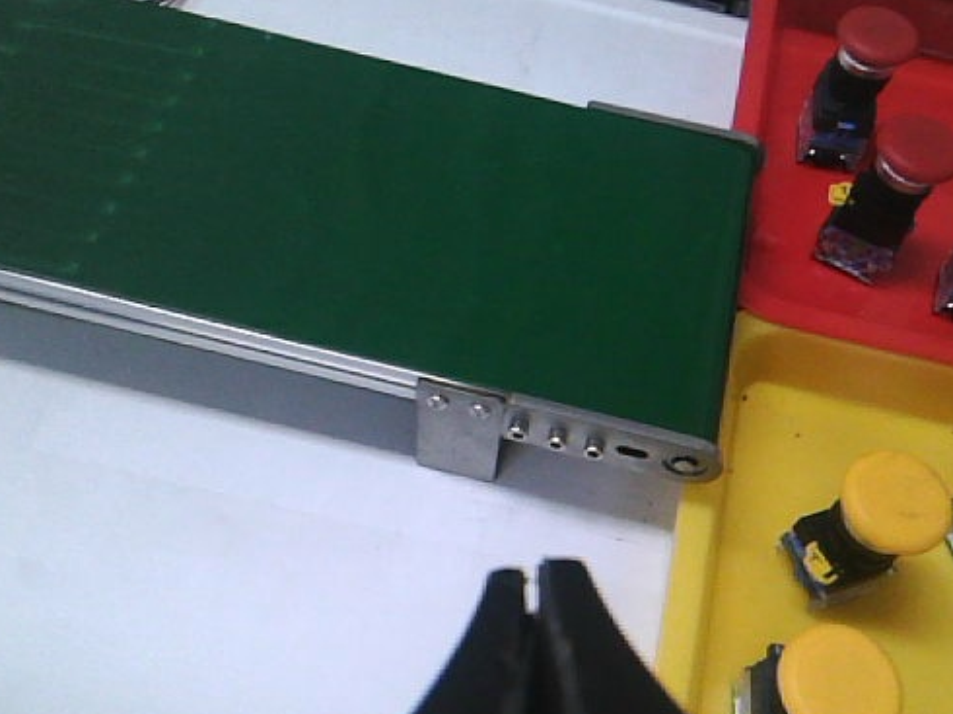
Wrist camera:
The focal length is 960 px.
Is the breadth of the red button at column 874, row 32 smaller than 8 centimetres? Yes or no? Yes
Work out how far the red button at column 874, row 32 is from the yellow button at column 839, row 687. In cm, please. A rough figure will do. 31
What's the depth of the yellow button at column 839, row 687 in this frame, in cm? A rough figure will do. 29
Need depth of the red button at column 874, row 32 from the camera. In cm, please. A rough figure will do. 45
